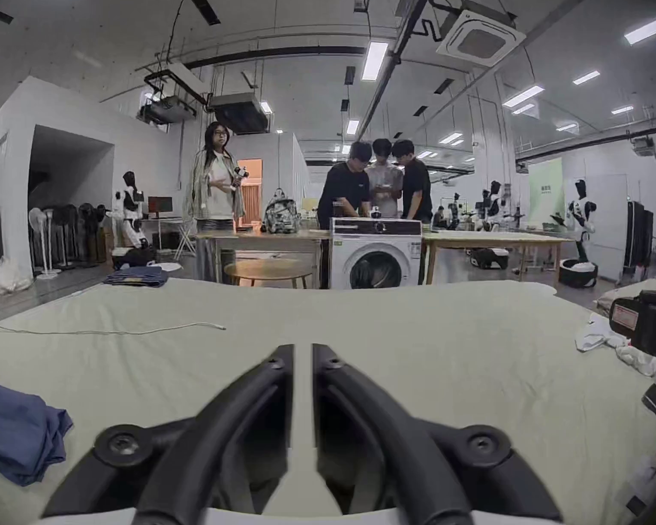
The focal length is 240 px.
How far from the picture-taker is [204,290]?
88.8cm

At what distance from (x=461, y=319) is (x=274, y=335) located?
0.564m

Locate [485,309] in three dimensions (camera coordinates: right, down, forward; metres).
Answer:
(0.563, 0.175, 0.757)

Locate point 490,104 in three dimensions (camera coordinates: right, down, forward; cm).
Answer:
(481.7, -426.3, 498.7)

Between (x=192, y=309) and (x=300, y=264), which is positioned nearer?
(x=192, y=309)

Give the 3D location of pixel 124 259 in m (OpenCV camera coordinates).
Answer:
(-2.920, 0.028, 2.708)

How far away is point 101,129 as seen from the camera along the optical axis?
8.822 ft

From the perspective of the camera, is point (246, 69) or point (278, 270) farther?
point (246, 69)

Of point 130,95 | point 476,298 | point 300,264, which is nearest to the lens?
point 476,298

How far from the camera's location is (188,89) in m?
3.569

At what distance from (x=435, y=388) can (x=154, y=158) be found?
6.476 m

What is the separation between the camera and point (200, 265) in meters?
1.939

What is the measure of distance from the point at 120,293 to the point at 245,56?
4353 mm

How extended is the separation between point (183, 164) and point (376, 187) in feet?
17.711

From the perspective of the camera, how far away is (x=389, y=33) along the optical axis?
9.773ft

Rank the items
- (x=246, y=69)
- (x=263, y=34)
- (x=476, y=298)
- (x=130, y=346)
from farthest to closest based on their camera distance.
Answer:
1. (x=246, y=69)
2. (x=263, y=34)
3. (x=476, y=298)
4. (x=130, y=346)

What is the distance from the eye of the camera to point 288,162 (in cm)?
607.9

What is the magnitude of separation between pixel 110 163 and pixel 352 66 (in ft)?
22.136

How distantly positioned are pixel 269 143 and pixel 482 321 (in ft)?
21.568

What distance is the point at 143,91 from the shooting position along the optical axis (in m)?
3.753

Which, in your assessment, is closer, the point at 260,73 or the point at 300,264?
the point at 300,264

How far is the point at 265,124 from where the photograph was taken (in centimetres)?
547.8

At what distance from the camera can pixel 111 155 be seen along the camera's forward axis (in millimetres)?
3149
